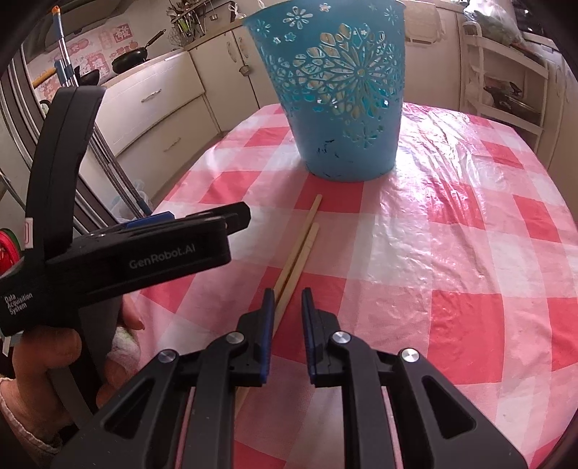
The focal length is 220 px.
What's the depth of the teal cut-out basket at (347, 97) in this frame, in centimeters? The depth is 13 cm.
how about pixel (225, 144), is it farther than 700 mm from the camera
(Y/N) N
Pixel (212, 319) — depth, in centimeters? 14 cm from the camera.
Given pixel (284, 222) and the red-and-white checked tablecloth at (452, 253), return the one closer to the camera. The red-and-white checked tablecloth at (452, 253) is the nearer one.
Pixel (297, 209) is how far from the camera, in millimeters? 184 mm from the camera.
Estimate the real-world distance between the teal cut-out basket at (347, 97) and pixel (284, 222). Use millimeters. That's roughly 107 mm.
